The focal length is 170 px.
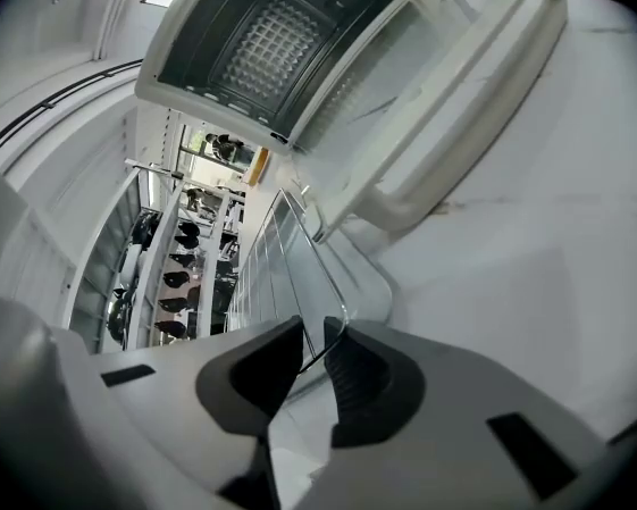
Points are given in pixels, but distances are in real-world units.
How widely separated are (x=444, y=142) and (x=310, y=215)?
8.5 cm

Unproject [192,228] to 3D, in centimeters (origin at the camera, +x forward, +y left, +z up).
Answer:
(168.6, 144.5, 27.2)

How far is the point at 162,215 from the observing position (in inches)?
39.88

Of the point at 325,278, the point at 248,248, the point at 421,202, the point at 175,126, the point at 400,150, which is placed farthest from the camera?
the point at 175,126

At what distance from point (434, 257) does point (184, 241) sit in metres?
2.170

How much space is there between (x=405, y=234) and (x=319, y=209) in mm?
62

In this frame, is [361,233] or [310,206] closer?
[310,206]

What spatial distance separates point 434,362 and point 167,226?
1636 millimetres

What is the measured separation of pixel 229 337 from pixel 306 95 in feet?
1.013

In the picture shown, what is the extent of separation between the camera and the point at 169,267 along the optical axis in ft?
4.654

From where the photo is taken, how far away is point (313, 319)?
0.536ft

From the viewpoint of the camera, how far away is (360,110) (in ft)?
0.523

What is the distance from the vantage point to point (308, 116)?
0.207 m

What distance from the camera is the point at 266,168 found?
42.3 cm

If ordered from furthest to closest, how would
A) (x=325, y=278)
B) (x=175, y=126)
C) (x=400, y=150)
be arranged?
(x=175, y=126) → (x=325, y=278) → (x=400, y=150)

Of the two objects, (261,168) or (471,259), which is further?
(261,168)

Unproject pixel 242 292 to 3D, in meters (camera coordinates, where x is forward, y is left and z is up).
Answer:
(0.326, 0.151, -0.077)

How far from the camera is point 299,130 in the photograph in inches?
8.80

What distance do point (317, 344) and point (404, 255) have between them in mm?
113

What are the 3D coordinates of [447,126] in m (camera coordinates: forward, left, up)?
(0.063, -0.069, 0.065)

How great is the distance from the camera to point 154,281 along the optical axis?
1.091 metres

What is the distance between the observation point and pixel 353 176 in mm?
75

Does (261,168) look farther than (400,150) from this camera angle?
Yes
